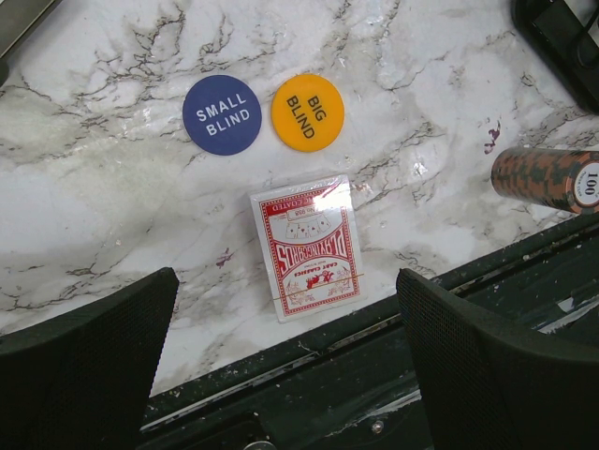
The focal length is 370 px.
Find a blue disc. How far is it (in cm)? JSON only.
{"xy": [222, 114], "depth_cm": 22.6}
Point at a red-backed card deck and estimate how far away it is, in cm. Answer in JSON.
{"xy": [304, 247], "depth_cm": 24.1}
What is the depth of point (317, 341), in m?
0.282
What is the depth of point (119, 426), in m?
0.104
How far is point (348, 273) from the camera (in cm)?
25.3
